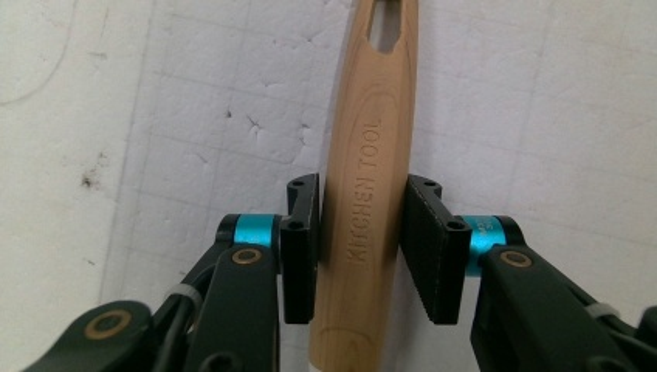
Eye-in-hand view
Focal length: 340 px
What's the camera's distance to the surface at <14, 234>, in inches? 4.4 in
I want to know how far the surface at <216, 79> is from the camera. (Unit: inches) 4.3 in
Looking at this photo, what's the depth of the surface at <598, 237>, in inches? 4.3 in
